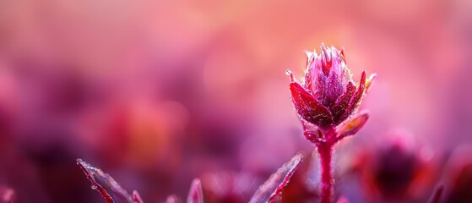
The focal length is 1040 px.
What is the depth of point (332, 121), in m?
0.21
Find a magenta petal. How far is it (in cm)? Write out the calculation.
Location: (355, 99)
Edges: (341, 121), (365, 71)
Span in pixels = √((365 − 341)² + (121 − 71)²) = 55 px
Physical span ≈ 1.1 cm
Depth = focal length × physical span ÷ span in pixels = 1040 × 1.1 ÷ 55 = 20.8 cm
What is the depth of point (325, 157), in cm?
20.9
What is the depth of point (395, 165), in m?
0.28
